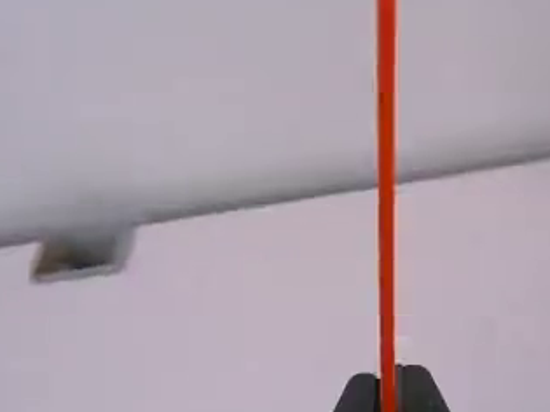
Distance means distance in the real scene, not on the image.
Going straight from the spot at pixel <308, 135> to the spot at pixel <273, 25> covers 8.0 cm.
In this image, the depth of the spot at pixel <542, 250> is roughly 34.1 cm.
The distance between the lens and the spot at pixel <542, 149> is 38.0 cm.
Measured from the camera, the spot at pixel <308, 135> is 39.5 cm away.
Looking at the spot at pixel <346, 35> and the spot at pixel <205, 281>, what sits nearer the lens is the spot at pixel <346, 35>.
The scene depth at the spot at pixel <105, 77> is 37.6 cm.
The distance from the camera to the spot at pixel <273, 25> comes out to 33.4 cm.
